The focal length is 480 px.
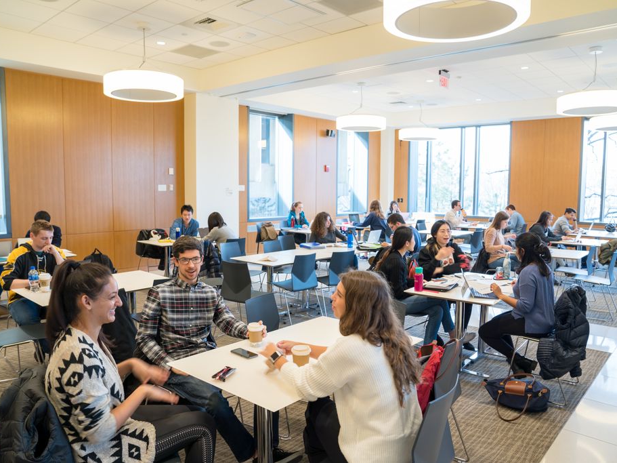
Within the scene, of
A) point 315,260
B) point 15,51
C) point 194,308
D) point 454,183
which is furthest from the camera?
point 454,183

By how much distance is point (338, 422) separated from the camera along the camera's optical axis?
2.27 m

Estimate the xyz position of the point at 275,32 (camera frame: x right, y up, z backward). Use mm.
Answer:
(-470, 2826, -6886)

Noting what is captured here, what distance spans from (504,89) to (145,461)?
1055 centimetres

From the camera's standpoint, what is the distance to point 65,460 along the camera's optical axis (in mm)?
1786

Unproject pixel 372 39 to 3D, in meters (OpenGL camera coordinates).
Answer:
(0.86, 2.58, -6.52)

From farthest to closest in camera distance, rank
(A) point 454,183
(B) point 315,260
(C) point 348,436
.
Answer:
1. (A) point 454,183
2. (B) point 315,260
3. (C) point 348,436

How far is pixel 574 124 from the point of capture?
453 inches

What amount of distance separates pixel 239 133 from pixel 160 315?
825cm

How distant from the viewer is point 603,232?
10.2 m

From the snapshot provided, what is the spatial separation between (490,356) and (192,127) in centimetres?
685

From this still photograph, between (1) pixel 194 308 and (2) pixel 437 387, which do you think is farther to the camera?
(1) pixel 194 308

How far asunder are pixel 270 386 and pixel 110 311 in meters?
0.78

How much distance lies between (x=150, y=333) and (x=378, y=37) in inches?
203

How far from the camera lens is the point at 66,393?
1.80 m

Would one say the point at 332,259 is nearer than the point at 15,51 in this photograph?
Yes

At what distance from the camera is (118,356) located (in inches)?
118

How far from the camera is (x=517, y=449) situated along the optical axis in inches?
123

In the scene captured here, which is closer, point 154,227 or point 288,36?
point 288,36

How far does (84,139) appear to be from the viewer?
325 inches

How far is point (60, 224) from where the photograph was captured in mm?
8042

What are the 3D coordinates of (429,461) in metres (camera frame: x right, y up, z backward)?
(0.51, -0.96, -2.02)

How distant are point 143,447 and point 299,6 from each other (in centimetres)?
530
